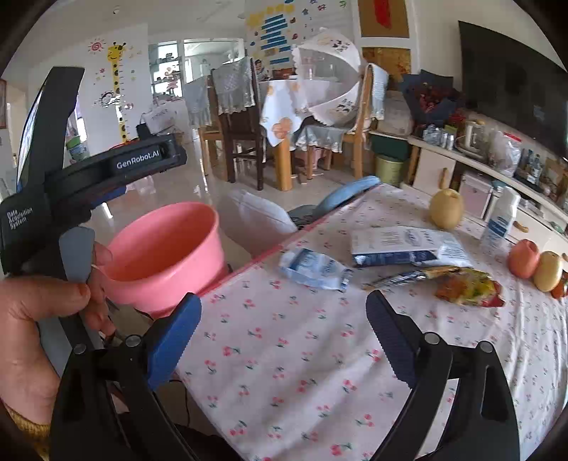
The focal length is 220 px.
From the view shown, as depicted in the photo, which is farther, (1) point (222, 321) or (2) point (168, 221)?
(2) point (168, 221)

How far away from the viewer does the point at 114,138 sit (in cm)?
208.8

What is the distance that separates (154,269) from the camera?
0.378 metres

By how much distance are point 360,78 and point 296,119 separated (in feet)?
1.616

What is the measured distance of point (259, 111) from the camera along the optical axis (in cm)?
115.6

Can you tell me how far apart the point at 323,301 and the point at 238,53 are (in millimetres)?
5162

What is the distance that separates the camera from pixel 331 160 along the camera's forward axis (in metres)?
1.906

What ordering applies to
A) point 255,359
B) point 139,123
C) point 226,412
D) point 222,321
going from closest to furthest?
point 226,412 → point 255,359 → point 222,321 → point 139,123

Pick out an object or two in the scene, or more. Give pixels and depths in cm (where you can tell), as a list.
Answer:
- crumpled blue-white packet (314, 269): 27.0 cm
- floral tablecloth (302, 372): 18.3 cm
- green bin (388, 168): 137.5 cm
- yellow pear (447, 209): 33.3 cm
- yellow-red snack bag (465, 285): 20.4 cm
- plastic bottle (501, 219)

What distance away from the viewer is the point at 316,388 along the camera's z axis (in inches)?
6.62

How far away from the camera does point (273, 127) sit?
4.070 feet

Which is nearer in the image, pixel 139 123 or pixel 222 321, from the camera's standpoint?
pixel 222 321

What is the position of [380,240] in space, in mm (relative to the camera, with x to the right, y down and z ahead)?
(132, 7, 283)

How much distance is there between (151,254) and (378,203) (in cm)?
48.2

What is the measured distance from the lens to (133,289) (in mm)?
202

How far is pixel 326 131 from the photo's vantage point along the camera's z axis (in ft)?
4.391

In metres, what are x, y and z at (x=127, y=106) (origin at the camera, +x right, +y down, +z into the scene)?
(-2.189, -1.771, 2.026)

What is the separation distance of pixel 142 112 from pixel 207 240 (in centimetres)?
327.1
